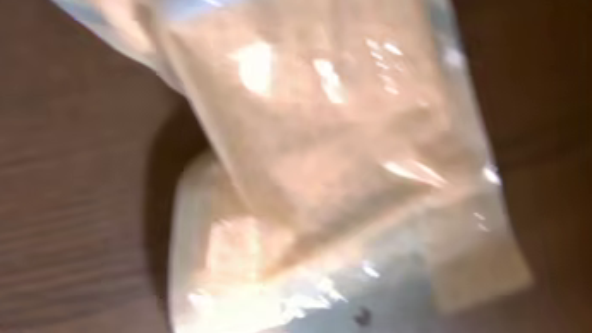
depth excess of point (483, 194) over point (189, 76)	0.07 m.
depth excess of point (368, 230) over point (33, 11)	0.03 m.
depth excess of point (465, 126) over point (217, 294)	0.04 m.
point (189, 76) distance from point (33, 11)	0.07 m.
camera depth of point (299, 280)	0.23 m.
direct distance point (483, 194)–point (368, 230)	0.06 m.
point (299, 280) / point (465, 126) distance	0.10 m.
